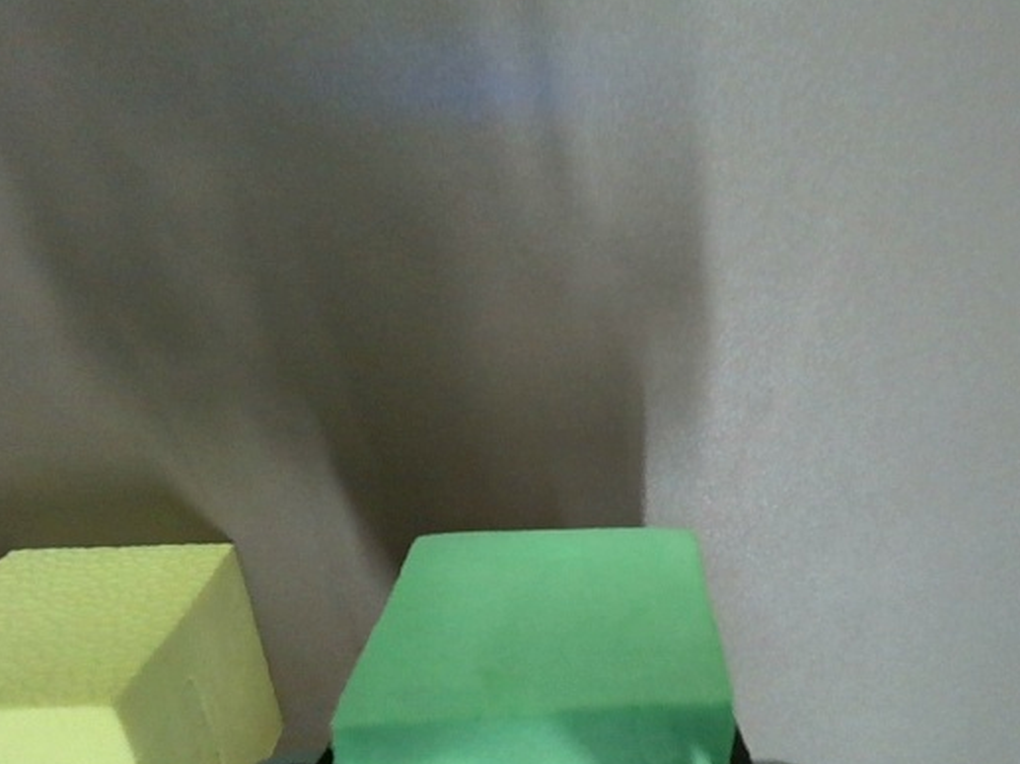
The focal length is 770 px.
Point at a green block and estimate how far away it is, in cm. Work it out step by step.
Position in the image: (533, 723)
Edges: (334, 722), (732, 722)
Size in pixels = 732 − 334 = 398 px
Real size ≈ 5.8 cm
Distance from the camera = focal length × real size ÷ size in pixels = 770 × 5.8 ÷ 398 = 11.2 cm
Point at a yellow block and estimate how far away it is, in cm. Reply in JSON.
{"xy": [115, 668], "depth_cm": 15.5}
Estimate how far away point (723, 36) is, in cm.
15.2
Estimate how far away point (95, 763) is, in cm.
15.0
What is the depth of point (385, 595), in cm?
20.4
